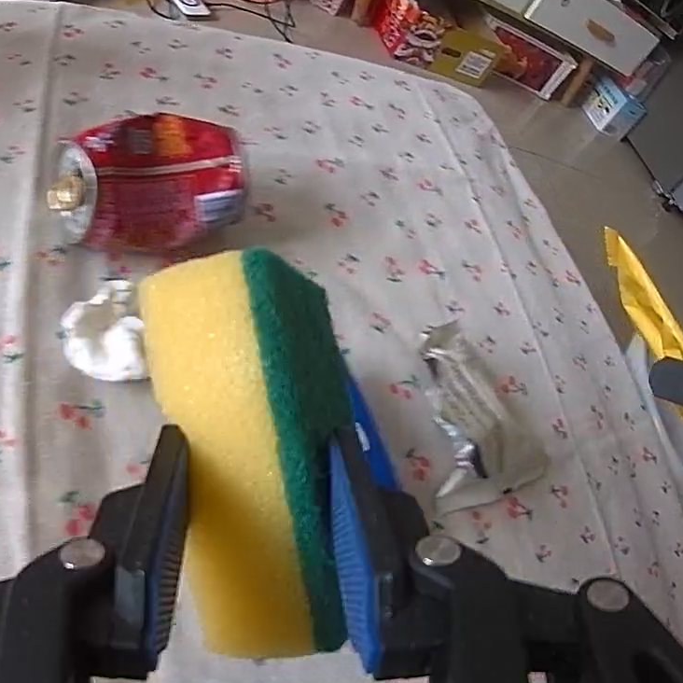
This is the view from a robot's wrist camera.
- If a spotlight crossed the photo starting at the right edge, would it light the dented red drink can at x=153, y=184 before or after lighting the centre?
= after
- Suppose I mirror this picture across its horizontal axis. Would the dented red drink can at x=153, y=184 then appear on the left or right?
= left
